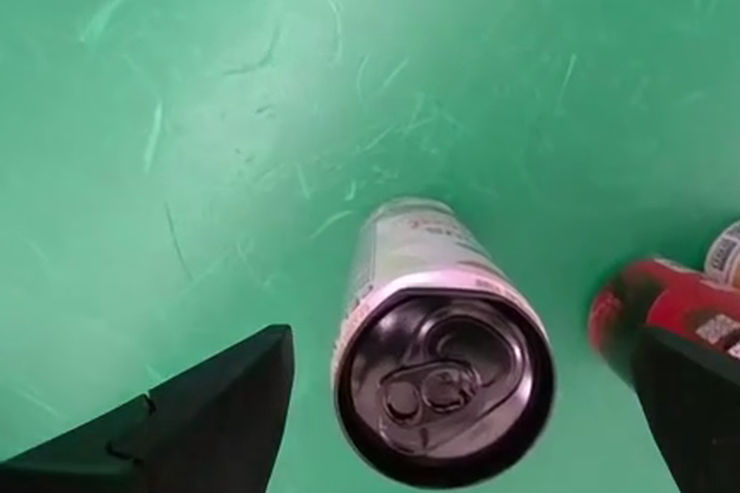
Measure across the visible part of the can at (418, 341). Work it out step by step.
True size ≈ 5.5 cm
Opposite edges: (341, 324), (552, 372)
Apparent size = √((552 − 341)² + (372 − 324)²) = 216 px
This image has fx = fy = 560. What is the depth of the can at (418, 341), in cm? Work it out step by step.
Depth = focal length × true size ÷ apparent size = 560 × 5.5 ÷ 216 = 14.3 cm
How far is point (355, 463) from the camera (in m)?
0.330
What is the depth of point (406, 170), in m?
0.298
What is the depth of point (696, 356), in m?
0.088
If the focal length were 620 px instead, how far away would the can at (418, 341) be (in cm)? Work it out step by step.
Depth = focal length × true size ÷ apparent size = 620 × 5.5 ÷ 216 = 15.8 cm
